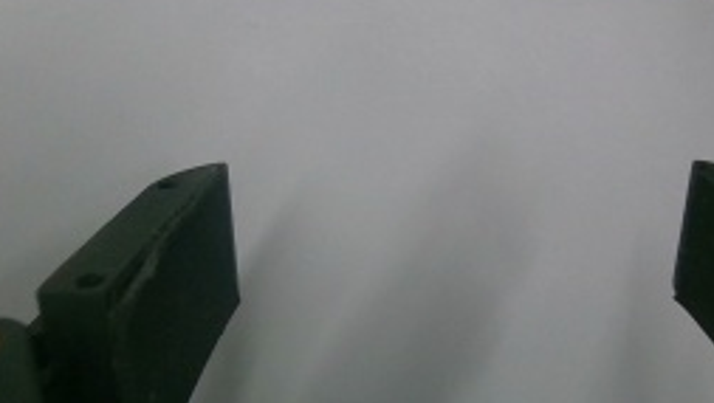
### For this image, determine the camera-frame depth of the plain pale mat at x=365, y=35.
~5.9 inches.

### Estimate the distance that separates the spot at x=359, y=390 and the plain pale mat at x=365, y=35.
~3.2 inches.

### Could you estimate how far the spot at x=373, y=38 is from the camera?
~5.9 inches.

